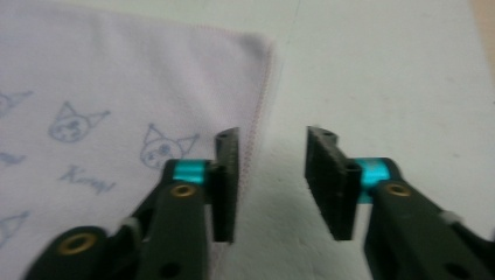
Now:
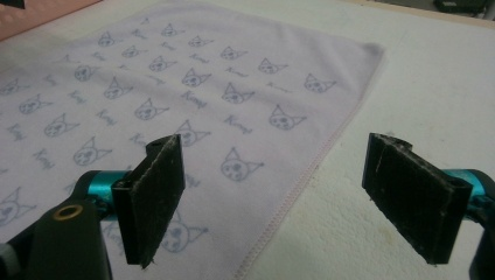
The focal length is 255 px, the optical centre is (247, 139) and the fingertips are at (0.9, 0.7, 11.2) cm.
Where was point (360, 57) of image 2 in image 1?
[237, 66]
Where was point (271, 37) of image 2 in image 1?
[81, 49]
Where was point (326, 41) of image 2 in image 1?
[178, 41]
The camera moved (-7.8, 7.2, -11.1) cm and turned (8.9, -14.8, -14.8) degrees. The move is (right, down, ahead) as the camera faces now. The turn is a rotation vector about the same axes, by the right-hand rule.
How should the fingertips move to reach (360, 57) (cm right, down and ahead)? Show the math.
Same point in image 1: (237, 66)
Lens distortion: small
With the camera's turn undone = (237, 66) rotated by (-8.9, 14.8, 14.8) degrees = (317, 114)
Shift in y = 114 - 57 = 57 px
Pixels from centre = 114 - 139 = -25 px
Depth = (focal length * move down - pixels from centre * move ahead) / shift = (255 * 7.2 - (-25) * (-11.1)) / 57 = (1836 - 277.5) / 57 = 1558.5 / 57 = 27.3 cm
Right of the camera = (x - centre x) * depth / focal length = (360 - 247) * 27.3 / 255 = 12.1 cm
Down from the camera = (y - centre y) * depth / focal length = (57 - 139) * 27.3 / 255 = -8.8 cm
From the fingertips = (right, down, depth) - fingertips = (12.1, -8.8, 27.3) - (0.9, 0.7, 11.2) = (11.2, -9.5, 16.1) cm
Would the fingertips close on that exact spot? no
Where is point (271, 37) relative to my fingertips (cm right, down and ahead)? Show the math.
Same point in image 1: (81, 49)
Lens distortion: small
With the camera's turn undone = (81, 49) rotated by (-8.9, 14.8, 14.8) degrees = (186, 73)
Shift in x = 186 - 271 = -85 px
Pixels from centre = 186 - 247 = -61 px
Depth = (focal length * move right - pixels from centre * move ahead) / shift = (255 * (-7.8) - (-61) * (-11.1)) / (-85) = (-1989 - 677.1) / (-85) = -2666.1 / (-85) = 31.4 cm
Right of the camera = (x - centre x) * depth / focal length = (271 - 247) * 31.4 / 255 = 3.0 cm
Down from the camera = (y - centre y) * depth / focal length = (37 - 139) * 31.4 / 255 = -12.6 cm
From the fingertips = (right, down, depth) - fingertips = (3.0, -12.6, 31.4) - (0.9, 0.7, 11.2) = (2.1, -13.3, 20.2) cm
Would the fingertips close on that exact spot? no
